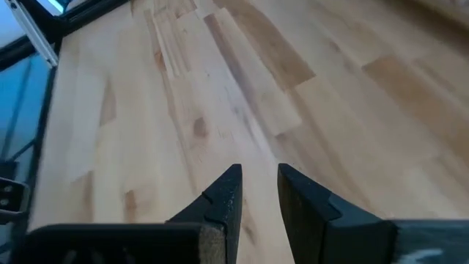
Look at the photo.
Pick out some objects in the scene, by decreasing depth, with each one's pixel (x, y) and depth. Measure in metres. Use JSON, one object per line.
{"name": "black metal frame", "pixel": [55, 28], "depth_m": 0.541}
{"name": "silver metal bar", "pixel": [37, 39], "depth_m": 0.492}

